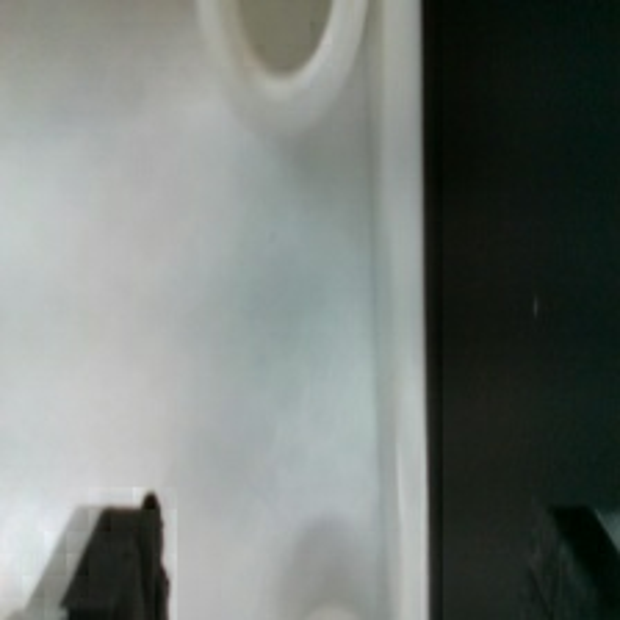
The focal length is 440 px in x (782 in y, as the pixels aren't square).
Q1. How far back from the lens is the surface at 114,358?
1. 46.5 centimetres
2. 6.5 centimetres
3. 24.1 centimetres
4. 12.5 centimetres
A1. 4

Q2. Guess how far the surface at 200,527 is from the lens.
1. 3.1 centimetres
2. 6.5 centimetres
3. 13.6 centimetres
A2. 3

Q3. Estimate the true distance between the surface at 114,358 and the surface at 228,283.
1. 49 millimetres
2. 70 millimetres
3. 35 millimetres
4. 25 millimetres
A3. 3

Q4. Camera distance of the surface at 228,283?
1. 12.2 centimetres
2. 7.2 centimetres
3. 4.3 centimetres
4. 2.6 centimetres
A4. 1

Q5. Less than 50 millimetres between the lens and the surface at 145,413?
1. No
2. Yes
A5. 1

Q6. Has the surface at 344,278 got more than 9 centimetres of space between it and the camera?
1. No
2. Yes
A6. 2

